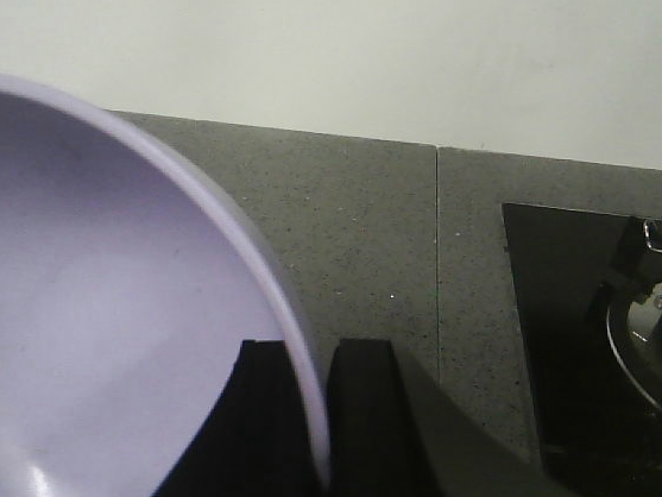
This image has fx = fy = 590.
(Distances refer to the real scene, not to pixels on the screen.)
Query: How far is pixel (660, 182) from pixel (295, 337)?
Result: 62.1 cm
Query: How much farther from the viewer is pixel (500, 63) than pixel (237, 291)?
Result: 44.7 cm
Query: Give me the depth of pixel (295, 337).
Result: 9.5 cm
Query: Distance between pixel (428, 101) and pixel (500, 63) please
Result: 7.9 cm
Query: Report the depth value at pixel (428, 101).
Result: 61.6 cm
